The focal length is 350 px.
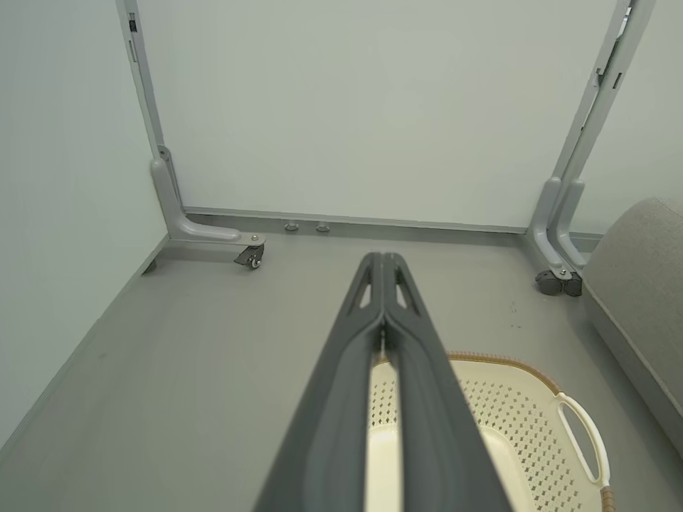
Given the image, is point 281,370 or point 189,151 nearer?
point 281,370

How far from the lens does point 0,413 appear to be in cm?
42.6

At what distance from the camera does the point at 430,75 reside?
715mm

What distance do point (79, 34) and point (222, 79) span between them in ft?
0.920

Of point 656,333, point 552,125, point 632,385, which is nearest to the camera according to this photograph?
point 656,333

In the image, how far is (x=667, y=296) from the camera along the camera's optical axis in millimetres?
493

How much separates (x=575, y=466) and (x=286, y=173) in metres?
0.772

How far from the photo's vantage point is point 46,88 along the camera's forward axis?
1.476 ft

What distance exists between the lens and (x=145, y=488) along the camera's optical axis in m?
0.490

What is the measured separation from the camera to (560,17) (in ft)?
2.098

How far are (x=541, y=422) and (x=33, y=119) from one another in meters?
0.768

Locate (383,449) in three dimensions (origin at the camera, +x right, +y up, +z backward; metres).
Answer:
(0.061, -0.280, -0.505)

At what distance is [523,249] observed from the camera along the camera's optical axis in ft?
3.196

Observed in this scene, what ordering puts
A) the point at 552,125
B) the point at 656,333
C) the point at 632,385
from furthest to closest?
the point at 552,125 > the point at 632,385 > the point at 656,333

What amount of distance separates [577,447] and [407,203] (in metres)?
0.634

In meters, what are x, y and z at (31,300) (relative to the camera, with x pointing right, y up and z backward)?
(-0.393, -0.057, -0.463)

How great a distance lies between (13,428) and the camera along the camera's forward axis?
17.61 inches

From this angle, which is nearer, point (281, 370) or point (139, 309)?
point (281, 370)

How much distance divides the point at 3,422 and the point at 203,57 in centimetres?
67.8

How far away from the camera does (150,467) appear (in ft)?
1.679

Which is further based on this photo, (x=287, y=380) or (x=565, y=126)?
(x=565, y=126)

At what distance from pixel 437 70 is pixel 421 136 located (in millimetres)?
143

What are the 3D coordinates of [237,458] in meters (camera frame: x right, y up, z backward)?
(-0.149, -0.294, -0.523)
